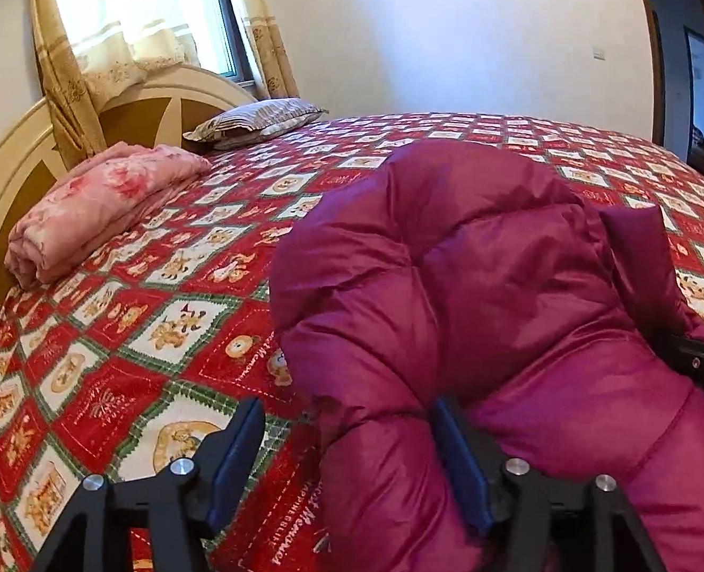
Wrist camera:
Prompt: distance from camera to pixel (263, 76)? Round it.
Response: It's roughly 153 cm from the lens.

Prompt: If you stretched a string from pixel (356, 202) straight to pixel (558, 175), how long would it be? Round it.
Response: My estimate is 45 cm.

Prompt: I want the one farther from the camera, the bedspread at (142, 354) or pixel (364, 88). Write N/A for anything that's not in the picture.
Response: That's pixel (364, 88).

